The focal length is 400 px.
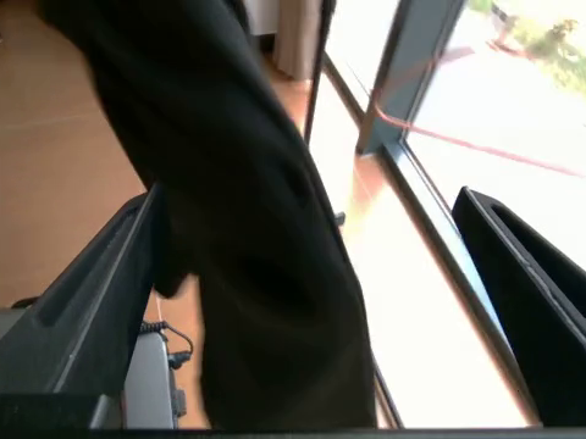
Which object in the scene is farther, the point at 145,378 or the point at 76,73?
the point at 76,73

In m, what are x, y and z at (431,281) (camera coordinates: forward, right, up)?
(1.326, 0.462, -0.206)

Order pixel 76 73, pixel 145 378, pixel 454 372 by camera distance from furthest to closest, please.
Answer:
pixel 76 73, pixel 454 372, pixel 145 378

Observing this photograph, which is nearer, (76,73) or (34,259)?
(34,259)

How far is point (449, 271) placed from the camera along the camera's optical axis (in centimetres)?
135.0

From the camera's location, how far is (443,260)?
136.9 cm

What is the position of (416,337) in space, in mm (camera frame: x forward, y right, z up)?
(1224, 382, -364)

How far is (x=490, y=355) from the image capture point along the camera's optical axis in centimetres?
120.7

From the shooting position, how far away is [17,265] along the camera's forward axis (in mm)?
1208

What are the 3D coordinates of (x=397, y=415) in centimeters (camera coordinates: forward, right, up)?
(109.2, 28.9, -54.3)

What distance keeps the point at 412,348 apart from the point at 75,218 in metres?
1.178

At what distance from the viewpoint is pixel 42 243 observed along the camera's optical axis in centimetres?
125.6

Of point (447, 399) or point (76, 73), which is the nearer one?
point (447, 399)

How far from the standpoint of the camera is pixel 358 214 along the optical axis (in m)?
1.440

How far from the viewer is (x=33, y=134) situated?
4.943 feet

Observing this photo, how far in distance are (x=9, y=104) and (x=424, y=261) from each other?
1.760m

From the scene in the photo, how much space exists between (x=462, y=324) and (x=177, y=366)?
2.857ft

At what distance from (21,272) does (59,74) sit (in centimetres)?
96.9

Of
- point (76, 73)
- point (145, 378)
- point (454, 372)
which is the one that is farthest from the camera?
point (76, 73)

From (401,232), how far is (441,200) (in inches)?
7.76

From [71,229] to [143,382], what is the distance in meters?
0.696

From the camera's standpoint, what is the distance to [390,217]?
1440 millimetres

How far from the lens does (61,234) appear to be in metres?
1.278
